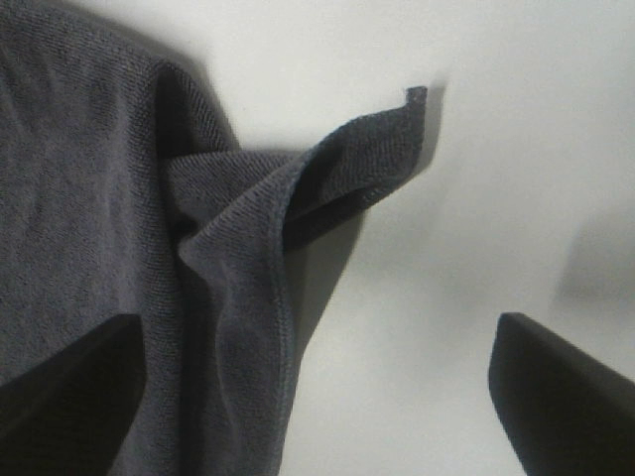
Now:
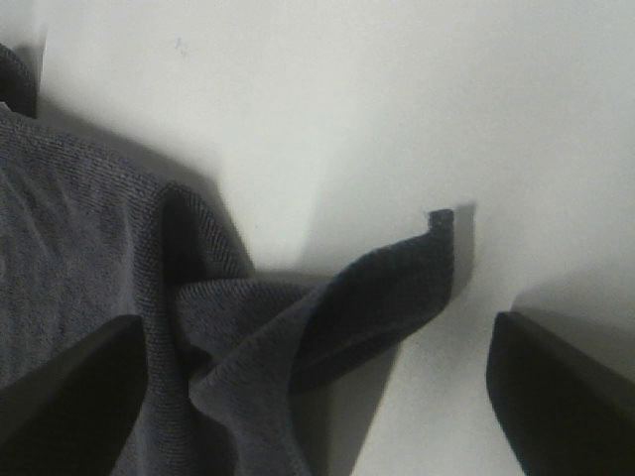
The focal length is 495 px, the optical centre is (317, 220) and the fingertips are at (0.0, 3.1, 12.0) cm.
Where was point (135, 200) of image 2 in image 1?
[130, 73]
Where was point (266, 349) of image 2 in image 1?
[263, 198]
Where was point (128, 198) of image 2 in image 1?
[122, 71]
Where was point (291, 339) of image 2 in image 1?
[287, 188]
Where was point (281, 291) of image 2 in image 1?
[270, 159]
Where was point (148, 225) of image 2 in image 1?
[143, 97]
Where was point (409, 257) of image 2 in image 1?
[388, 125]
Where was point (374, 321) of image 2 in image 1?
[356, 177]
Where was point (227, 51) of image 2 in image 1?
out of view
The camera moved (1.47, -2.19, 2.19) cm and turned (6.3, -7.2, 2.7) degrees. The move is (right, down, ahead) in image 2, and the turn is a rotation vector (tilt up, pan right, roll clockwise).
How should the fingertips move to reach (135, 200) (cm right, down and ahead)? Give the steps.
Same point in image 1: (130, 73)
Lens distortion: small
With the camera's turn undone = (130, 73) rotated by (-6.3, 7.2, -2.7) degrees = (197, 142)
Parallax in x = 197 - 135 = 62 px
Pixels from centre = 197 - 317 = -120 px
Depth = (focal length * move right - pixels from centre * move ahead) / parallax = (495 * 1.47 - (-120) * 2.19) / 62 = (727.65 - (-262.8)) / 62 = 990.45 / 62 = 16.0 cm
Right of the camera = (x - centre x) * depth / focal length = (135 - 317) * 16.0 / 495 = -5.9 cm
Down from the camera = (y - centre y) * depth / focal length = (200 - 220) * 16.0 / 495 = -0.6 cm
Offset = (right, down, depth) - fingertips = (-5.9, -0.6, 16.0) - (0.0, 3.1, 12.0) = (-5.9, -3.7, 4.0) cm
Would the fingertips close on that exact spot? no
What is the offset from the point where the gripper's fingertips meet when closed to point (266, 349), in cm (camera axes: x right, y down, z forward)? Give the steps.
Same point in image 1: (263, 198)
Lens distortion: small
With the camera's turn undone = (263, 198) rotated by (-6.3, 7.2, -2.7) degrees = (326, 254)
Parallax in y = 254 - 349 = -95 px
Pixels from centre = 254 - 220 = 34 px
Depth = (focal length * move down - pixels from centre * move ahead) / parallax = (495 * (-2.19) - 34 * 2.19) / (-95) = (-1084.05 - 74.46) / (-95) = -1158.51 / (-95) = 12.2 cm
Right of the camera = (x - centre x) * depth / focal length = (266 - 317) * 12.2 / 495 = -1.3 cm
Down from the camera = (y - centre y) * depth / focal length = (349 - 220) * 12.2 / 495 = 3.2 cm
Offset = (right, down, depth) - fingertips = (-1.3, 3.2, 12.2) - (0.0, 3.1, 12.0) = (-1.3, 0.1, 0.2) cm
Would the fingertips close on that exact spot? yes
